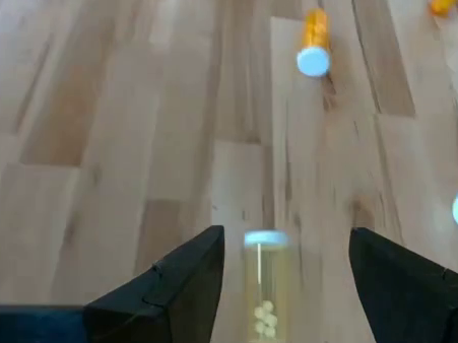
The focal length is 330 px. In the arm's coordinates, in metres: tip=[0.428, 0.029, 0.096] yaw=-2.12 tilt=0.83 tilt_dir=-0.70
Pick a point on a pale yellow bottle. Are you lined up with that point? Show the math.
Pale yellow bottle: at (263, 289)
Where the gripper would land if lowered straight down: (252, 293)
Error right in the picture: about 0.008 m
Error up in the picture: about 0.002 m
Picture right, in the arm's axes = (cos(yaw), sin(yaw)) = (cos(-2.12), sin(-2.12)) = (-0.522, -0.853)
Picture up, in the arm's axes = (-sin(yaw), cos(yaw)) = (0.853, -0.522)
Move = error right * picture right + error up * picture up = 0.008 * (-0.522, -0.853) + 0.002 * (0.853, -0.522) = (-0.002, -0.008) m
New position = tip + move = (0.428, 0.029) + (-0.002, -0.008) = (0.426, 0.021) m
Distance to move = sqrt((-0.002)^2 + (-0.008)^2) = 0.008 m
Lined up (within 0.02 m)? 0.008 < 0.02, so yes
